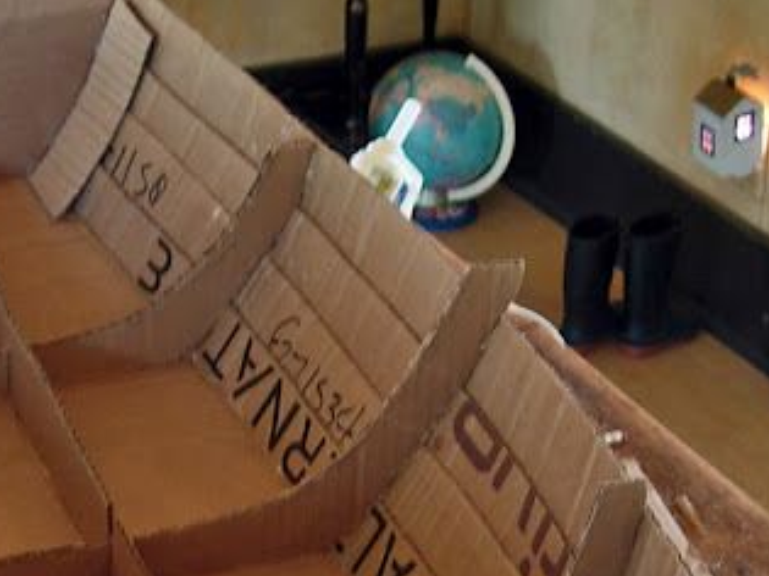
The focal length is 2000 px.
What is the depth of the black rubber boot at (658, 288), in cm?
353.1
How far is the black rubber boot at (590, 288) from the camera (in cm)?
355.5
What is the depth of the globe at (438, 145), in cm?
387.5
